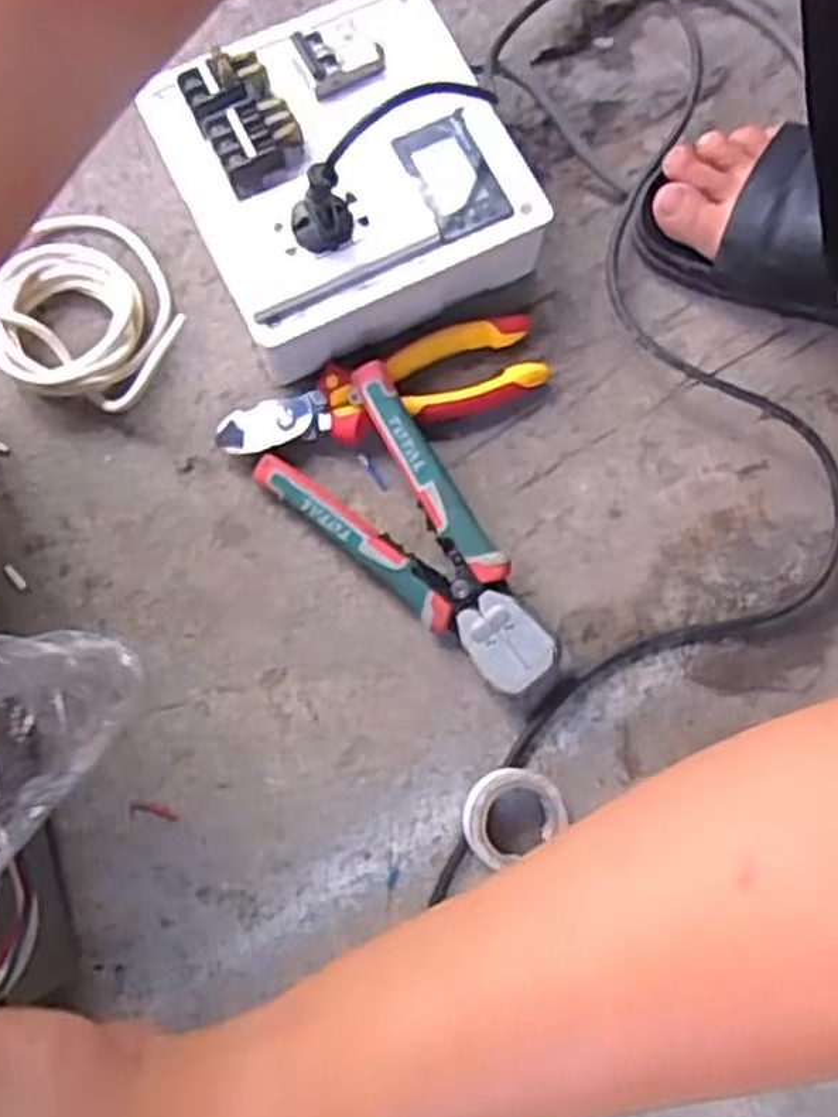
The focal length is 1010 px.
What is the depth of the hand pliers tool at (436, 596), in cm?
58.1
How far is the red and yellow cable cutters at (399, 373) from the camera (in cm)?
60.9
